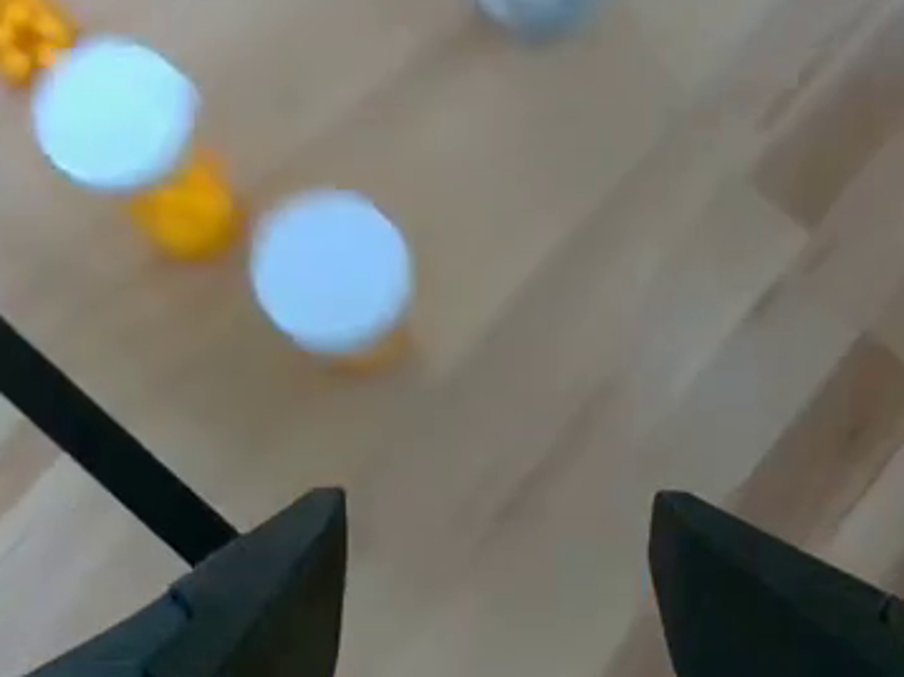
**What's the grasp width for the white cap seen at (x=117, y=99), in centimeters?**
3

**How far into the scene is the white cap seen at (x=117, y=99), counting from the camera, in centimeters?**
14

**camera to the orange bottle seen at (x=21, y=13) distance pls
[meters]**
0.19

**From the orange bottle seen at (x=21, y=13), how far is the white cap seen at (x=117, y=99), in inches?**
3

